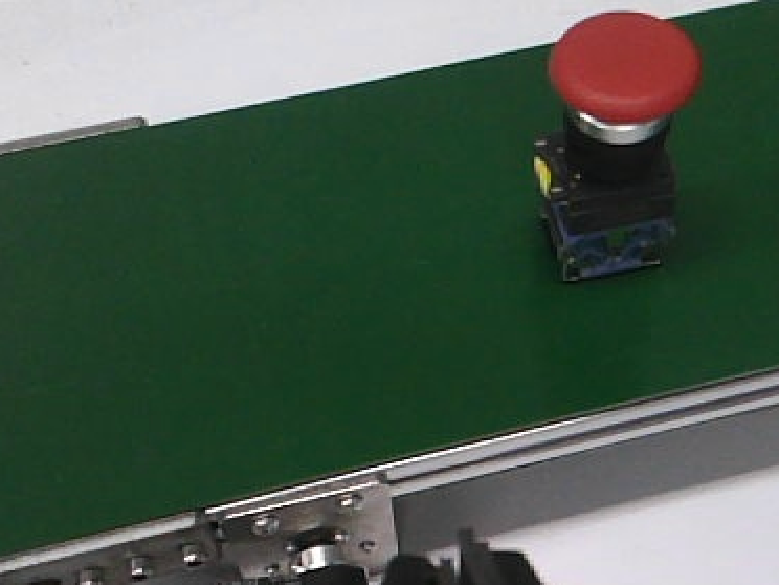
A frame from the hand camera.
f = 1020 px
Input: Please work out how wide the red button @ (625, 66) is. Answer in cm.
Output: 3.9
